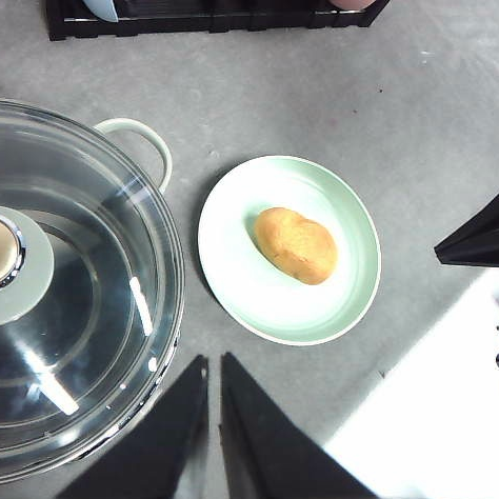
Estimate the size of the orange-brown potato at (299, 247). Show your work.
True size: about 9.3 cm
Opposite edges: (254, 223), (335, 266)
Size in the image = sqrt((335 - 254)^2 + (266 - 223)^2) = 92 px
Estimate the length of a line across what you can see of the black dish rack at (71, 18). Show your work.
True size: about 40.9 cm
Opposite edges: (47, 20), (374, 20)
Size in the image = 374 - 47 = 327 px
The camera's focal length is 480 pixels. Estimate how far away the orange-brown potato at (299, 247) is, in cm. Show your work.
Distance = focal length * true size / size in the image = 480 * 9.3 / 92 = 48.5 cm
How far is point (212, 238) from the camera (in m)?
0.493
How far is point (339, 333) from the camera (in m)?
0.486
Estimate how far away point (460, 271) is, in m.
0.577
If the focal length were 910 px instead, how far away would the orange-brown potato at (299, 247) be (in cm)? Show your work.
Distance = focal length * true size / size in the image = 910 * 9.3 / 92 = 92.0 cm
